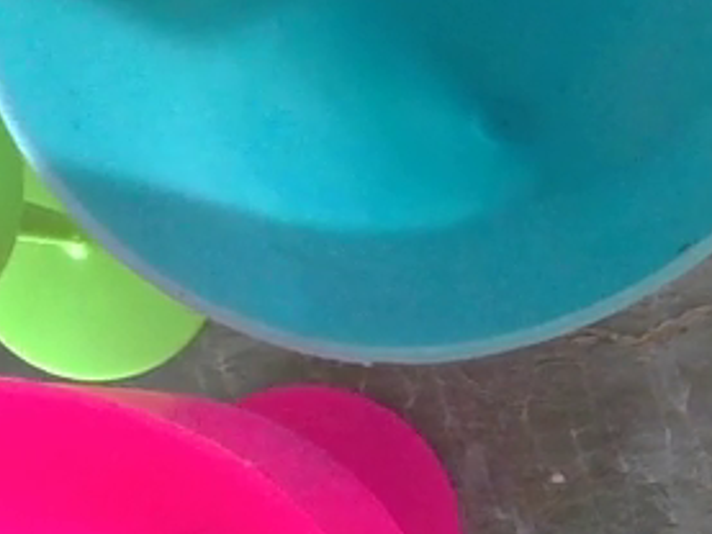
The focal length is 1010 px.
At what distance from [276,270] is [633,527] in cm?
16.2

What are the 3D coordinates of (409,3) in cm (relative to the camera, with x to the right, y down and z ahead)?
(0.9, -4.3, 17.1)

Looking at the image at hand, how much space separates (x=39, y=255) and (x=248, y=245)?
16.9 cm

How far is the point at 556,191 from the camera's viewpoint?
179mm

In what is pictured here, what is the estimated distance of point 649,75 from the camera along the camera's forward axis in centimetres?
15.6

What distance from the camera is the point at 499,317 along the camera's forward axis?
8.7 cm

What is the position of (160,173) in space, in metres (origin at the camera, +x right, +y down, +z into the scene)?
(-0.021, -0.010, 0.113)

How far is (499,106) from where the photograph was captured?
0.633 feet

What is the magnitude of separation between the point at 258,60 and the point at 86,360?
0.137 m

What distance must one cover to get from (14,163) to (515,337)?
11.2 cm

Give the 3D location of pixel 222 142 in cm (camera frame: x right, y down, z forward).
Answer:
(-1.7, -1.6, 13.6)

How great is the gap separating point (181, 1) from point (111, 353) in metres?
0.147

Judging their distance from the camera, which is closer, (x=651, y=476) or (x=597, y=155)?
(x=597, y=155)

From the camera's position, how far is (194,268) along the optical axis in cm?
9.4

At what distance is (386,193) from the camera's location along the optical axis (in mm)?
170

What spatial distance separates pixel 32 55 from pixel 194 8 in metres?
0.043

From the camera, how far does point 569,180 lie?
0.588ft

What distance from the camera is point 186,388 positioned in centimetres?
26.1

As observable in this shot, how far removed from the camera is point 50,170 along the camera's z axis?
9.1 cm
